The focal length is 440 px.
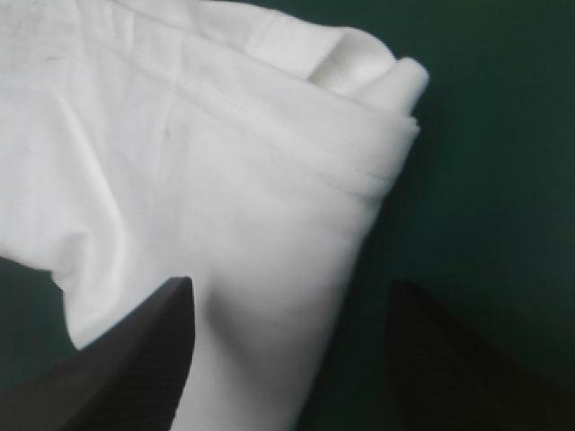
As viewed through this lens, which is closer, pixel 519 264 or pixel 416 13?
pixel 519 264

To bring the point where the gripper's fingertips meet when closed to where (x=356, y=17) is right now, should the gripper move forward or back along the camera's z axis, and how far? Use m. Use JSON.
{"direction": "forward", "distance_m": 0.030}

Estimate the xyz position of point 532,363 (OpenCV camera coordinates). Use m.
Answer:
(0.058, 0.040, 0.105)

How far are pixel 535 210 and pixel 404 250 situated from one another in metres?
0.036

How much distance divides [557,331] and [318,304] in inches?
2.34

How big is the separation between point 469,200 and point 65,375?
0.100 m

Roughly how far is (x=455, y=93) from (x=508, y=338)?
0.066m

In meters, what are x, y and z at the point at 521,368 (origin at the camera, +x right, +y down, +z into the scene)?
(0.041, 0.031, 0.079)

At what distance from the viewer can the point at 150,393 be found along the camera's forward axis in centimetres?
8.9

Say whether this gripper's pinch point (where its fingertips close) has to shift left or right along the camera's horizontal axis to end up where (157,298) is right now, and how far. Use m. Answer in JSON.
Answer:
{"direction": "left", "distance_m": 0.031}

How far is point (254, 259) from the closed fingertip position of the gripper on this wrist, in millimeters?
21

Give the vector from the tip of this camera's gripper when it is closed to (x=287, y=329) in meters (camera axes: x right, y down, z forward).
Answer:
(-0.001, 0.007, 0.008)

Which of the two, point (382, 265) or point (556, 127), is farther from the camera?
point (382, 265)

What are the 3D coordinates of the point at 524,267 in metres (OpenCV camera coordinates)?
(0.057, 0.017, 0.108)

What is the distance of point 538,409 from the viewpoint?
2.55 inches

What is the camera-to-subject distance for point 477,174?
0.118 meters

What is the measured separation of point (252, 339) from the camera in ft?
0.444

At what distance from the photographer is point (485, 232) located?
0.116 m

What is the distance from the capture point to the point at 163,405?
0.320 feet

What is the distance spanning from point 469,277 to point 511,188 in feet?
0.083

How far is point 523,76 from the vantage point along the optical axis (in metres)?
0.114

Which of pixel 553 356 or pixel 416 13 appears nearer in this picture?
pixel 553 356

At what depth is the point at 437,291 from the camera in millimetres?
122

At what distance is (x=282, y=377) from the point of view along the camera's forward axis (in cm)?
13.6
